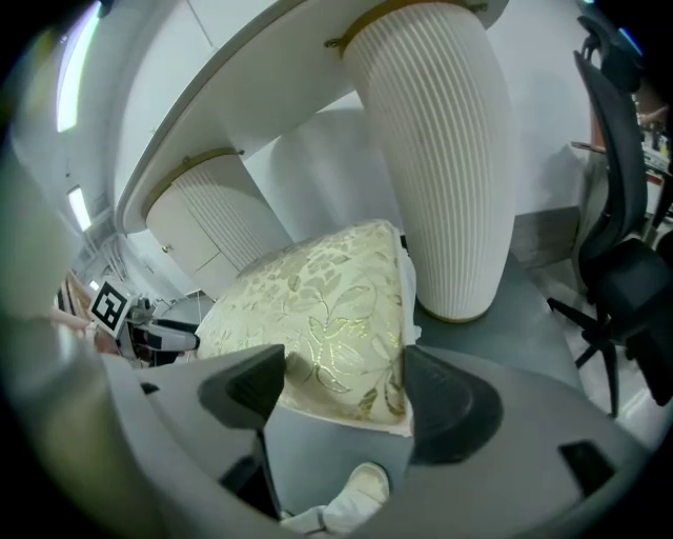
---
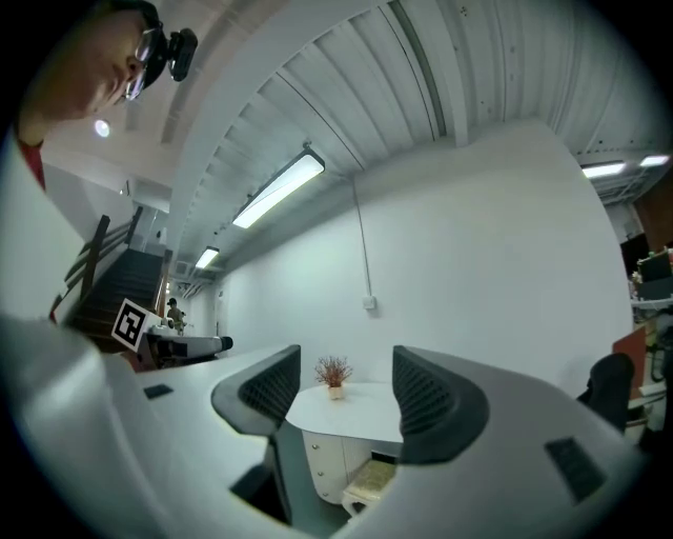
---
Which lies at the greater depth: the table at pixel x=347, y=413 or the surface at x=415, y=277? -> surface at x=415, y=277
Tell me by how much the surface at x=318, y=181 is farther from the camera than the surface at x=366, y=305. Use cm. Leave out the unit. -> 44.6
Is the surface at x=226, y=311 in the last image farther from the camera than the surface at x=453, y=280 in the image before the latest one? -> Yes
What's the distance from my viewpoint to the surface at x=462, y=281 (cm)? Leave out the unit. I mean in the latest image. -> 83.0
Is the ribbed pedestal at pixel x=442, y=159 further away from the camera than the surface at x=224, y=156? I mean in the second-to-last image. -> No
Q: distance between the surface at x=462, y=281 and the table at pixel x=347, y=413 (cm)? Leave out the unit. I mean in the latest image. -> 98.1
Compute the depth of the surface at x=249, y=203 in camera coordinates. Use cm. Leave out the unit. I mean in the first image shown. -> 42.7
